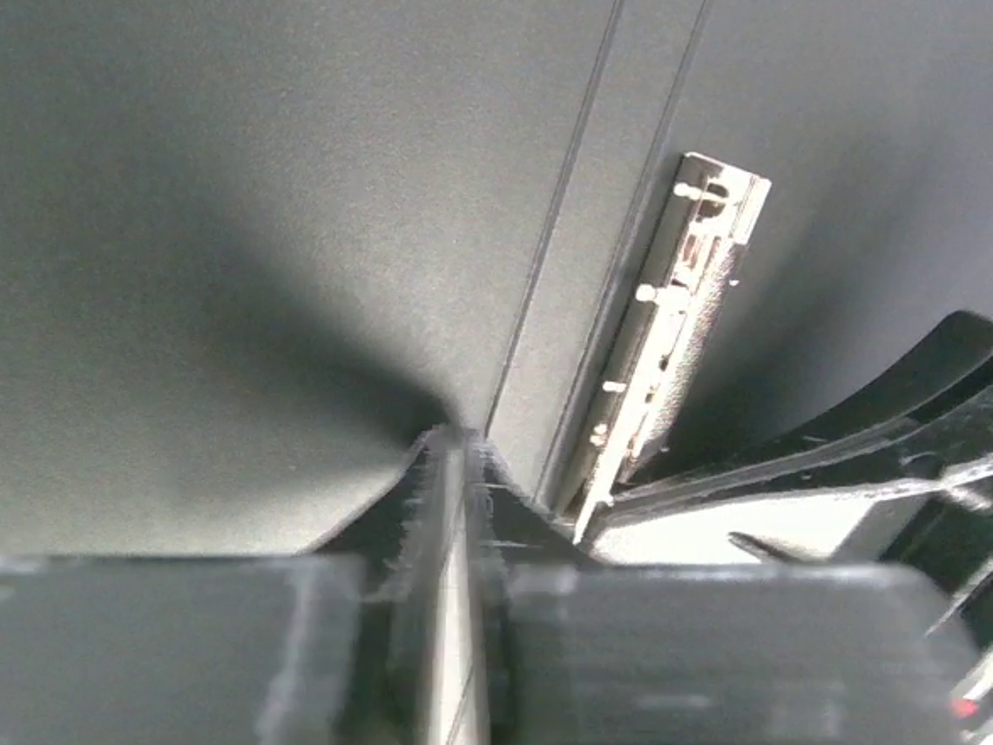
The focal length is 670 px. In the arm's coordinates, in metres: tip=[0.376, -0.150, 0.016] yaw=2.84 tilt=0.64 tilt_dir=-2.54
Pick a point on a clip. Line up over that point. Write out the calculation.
Clip: at (672, 320)
Going straight down, the gripper lands at: (435, 435)
Offset right in the image ≈ 0.056 m
Offset up in the image ≈ 0.022 m
Image right, in the arm's axes = (cos(yaw), sin(yaw)) = (cos(2.84), sin(2.84)) = (-0.955, 0.297)
Image up, in the arm's axes = (-sin(yaw), cos(yaw)) = (-0.297, -0.955)
Move = offset right × image right + offset up × image up = 0.056 × (-0.955, 0.297) + 0.022 × (-0.297, -0.955) = (-0.060, -0.004) m
New position = tip + move = (0.376, -0.150) + (-0.060, -0.004) = (0.316, -0.154) m
Length of the move = √((-0.060)² + (-0.004)²) = 0.060 m
Lined up to begin with (within 0.02 m)? 0.060 ≥ 0.02, so no
